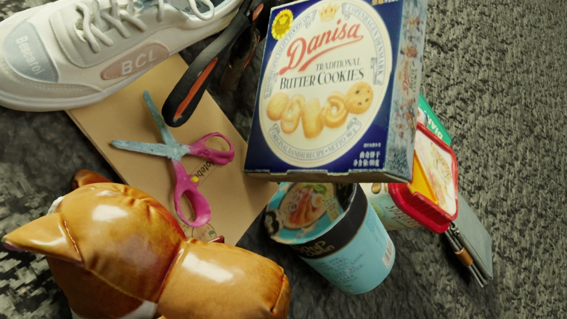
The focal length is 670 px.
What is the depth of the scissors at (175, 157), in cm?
60.1
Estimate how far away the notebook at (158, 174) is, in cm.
61.8
